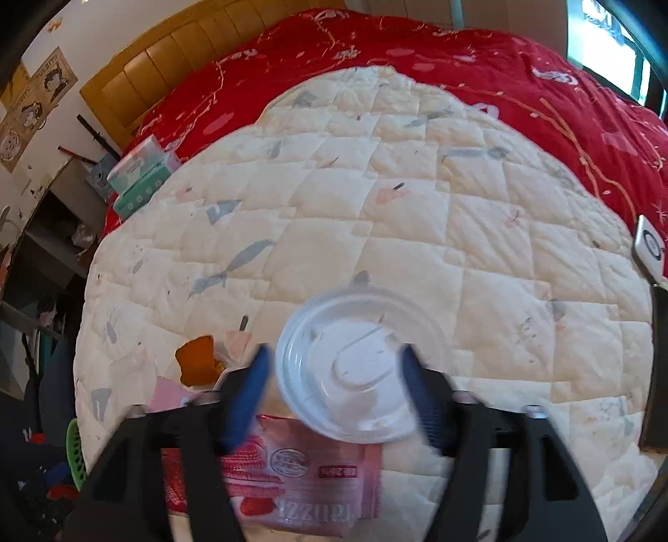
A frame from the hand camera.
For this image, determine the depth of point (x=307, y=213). Roughly 23.1cm from the viewpoint.
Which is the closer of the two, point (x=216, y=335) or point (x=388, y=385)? Point (x=388, y=385) is the nearer one.
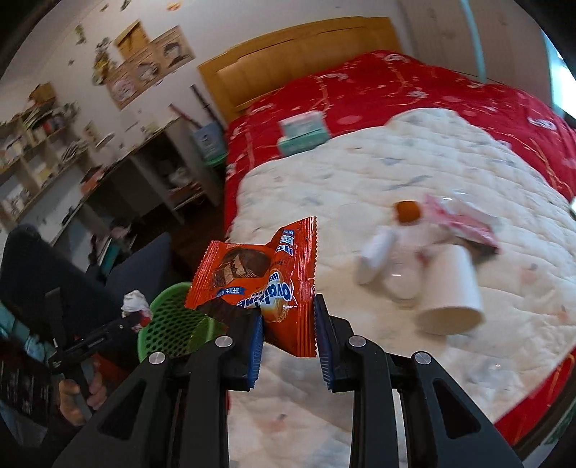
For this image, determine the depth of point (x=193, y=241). Roughly 151.0cm from the viewpoint.
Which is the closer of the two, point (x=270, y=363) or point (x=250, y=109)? Point (x=270, y=363) is the nearer one.
